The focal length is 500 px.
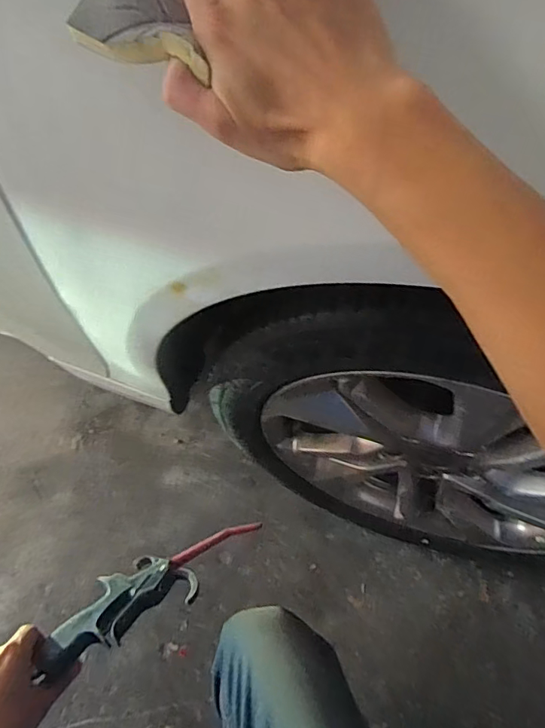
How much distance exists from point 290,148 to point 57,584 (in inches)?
35.34

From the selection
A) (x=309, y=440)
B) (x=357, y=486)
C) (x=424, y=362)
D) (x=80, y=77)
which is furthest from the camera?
(x=357, y=486)

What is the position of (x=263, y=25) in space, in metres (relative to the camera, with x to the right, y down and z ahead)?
(-0.004, -0.157, 0.231)

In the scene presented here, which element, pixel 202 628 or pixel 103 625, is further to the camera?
pixel 202 628

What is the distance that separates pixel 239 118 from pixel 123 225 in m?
0.219

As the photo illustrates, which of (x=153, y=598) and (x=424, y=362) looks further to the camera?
(x=153, y=598)

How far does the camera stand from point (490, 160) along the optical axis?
21.4 centimetres

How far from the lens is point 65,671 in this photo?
459 millimetres

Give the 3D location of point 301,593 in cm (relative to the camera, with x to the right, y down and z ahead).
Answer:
(5.1, 40.4, 87.8)

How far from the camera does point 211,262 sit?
41.5 cm

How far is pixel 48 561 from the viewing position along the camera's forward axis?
905mm

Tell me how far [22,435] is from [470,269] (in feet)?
3.407

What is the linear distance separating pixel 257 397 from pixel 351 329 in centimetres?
20.3

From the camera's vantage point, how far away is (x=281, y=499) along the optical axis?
946 millimetres

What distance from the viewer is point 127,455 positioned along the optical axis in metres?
1.009

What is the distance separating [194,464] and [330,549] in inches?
12.14

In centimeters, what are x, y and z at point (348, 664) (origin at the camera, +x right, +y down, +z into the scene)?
(12.5, 49.6, 82.4)

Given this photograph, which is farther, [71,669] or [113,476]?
[113,476]

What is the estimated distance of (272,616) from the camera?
65.4 cm

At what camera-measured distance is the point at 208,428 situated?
102.7 cm

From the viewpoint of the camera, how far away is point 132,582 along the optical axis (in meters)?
0.510

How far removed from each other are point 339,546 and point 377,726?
0.882 feet

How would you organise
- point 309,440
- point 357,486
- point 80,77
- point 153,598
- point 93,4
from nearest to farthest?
point 93,4, point 80,77, point 153,598, point 309,440, point 357,486
